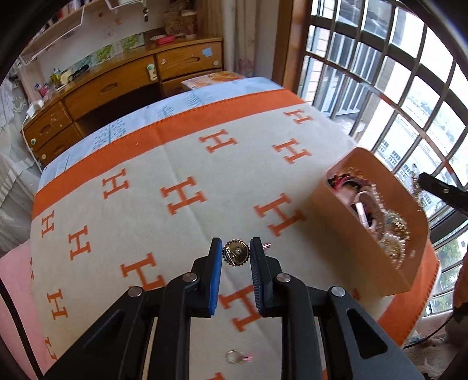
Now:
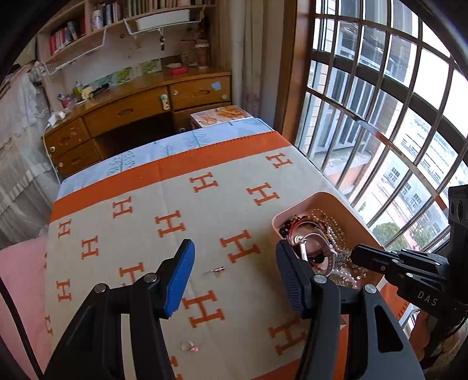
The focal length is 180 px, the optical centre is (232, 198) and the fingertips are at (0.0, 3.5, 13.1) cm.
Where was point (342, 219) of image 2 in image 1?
[379, 177]
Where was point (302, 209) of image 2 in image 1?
[341, 166]
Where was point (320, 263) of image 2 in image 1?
[369, 227]
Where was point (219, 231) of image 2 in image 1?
[251, 198]
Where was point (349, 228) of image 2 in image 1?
[388, 187]
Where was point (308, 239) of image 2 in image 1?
[358, 198]
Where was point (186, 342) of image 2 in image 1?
[233, 351]
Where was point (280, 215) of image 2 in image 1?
[328, 172]
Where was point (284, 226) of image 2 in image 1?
[329, 185]
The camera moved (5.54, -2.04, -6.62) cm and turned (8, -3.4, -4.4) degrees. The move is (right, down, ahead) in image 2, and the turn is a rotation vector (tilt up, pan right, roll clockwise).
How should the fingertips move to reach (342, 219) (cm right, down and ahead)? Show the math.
In image 1: (379, 177)
Lens distortion: too large to triangulate
Depth by eye ~ 26.1 cm
Right of the camera ~ 18.3 cm
Down from the camera ~ 3.5 cm
From the fingertips = (right, down, depth) - fingertips = (18.3, 3.5, 26.1) - (0.0, 3.5, 13.1) = (18.3, 0.0, 13.0) cm
If I closed now, would that point be between the fingertips? no
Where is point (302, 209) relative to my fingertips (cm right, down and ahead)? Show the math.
In image 1: (341, 166)
Lens distortion: too large to triangulate
Depth by eye ~ 28.0 cm
Right of the camera ~ 11.5 cm
Down from the camera ~ 1.7 cm
From the fingertips = (right, down, depth) - fingertips = (11.5, 1.7, 28.0) - (0.0, 3.5, 13.1) = (11.5, -1.8, 14.9) cm
If I closed now, would that point be between the fingertips? no
